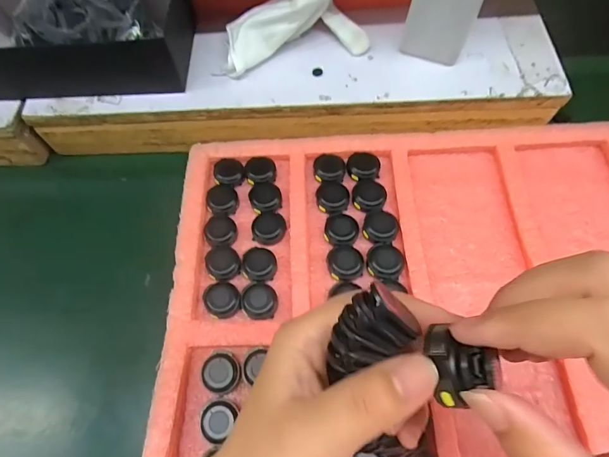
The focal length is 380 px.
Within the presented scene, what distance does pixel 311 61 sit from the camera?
362 mm

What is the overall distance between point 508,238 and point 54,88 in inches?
17.74

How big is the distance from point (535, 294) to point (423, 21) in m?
0.28

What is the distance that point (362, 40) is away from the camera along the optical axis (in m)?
0.36

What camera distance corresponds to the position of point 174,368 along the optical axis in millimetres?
278

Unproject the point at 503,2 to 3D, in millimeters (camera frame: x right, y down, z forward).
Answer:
(193, -222, 393)

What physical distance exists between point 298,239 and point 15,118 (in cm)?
28.9

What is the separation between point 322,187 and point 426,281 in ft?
0.40

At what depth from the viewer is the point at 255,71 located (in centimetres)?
35.8

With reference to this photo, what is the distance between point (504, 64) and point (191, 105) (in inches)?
11.25

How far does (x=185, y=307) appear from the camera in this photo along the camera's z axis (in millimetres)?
299

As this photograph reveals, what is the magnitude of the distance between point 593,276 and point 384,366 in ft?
0.24

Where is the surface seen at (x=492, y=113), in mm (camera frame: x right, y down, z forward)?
(168, -104, 361)

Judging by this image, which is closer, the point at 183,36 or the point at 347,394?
the point at 347,394

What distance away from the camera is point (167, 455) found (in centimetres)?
25.6

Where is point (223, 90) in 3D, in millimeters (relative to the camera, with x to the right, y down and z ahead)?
(-77, -129, 350)

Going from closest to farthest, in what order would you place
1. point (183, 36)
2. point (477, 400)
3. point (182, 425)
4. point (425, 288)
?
1. point (477, 400)
2. point (182, 425)
3. point (425, 288)
4. point (183, 36)

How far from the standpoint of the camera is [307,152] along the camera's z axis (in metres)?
0.37

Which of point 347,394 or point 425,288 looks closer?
point 347,394

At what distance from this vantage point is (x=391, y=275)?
1.049 feet

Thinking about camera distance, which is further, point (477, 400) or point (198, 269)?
point (198, 269)

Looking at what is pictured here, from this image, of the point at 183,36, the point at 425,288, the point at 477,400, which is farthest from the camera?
the point at 183,36

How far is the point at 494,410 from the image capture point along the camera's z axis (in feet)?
0.43
